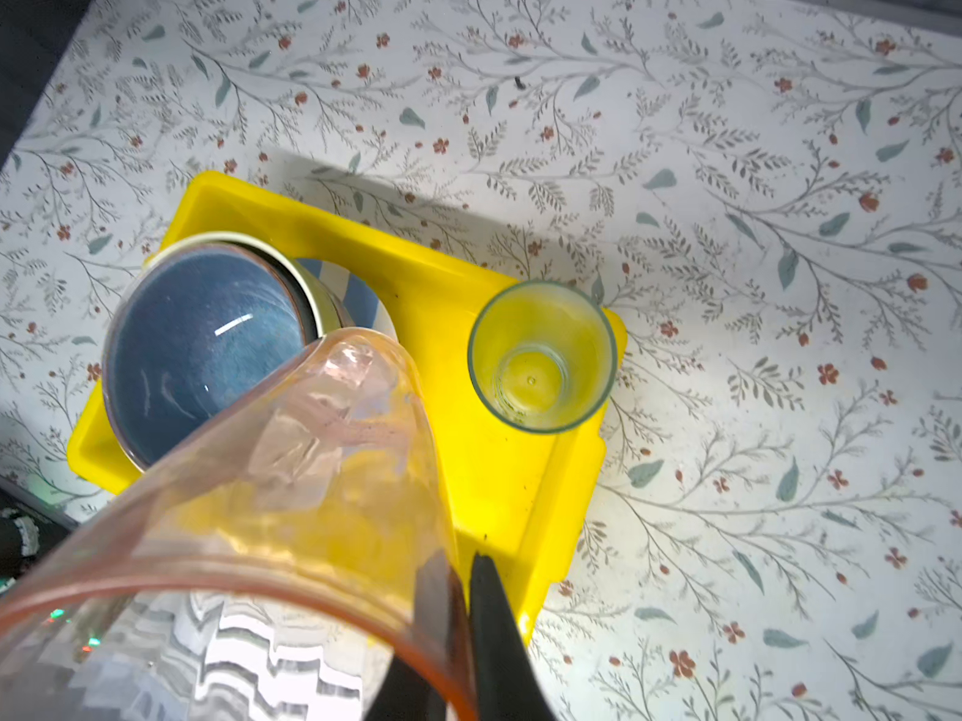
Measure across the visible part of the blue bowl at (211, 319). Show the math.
True size ≈ 13.7 cm
Opposite edges: (105, 400), (278, 269)
Size in the image = √((278 − 105)² + (400 − 269)²) = 217 px
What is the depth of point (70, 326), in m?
0.445
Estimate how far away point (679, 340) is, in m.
0.361
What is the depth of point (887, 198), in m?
0.357
